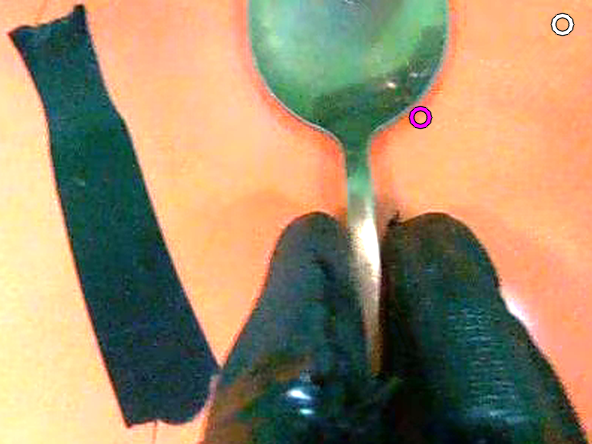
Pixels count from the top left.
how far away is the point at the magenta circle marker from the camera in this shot The point at the magenta circle marker sits about 109 millimeters away.
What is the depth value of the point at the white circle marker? I'd say 103 millimeters.
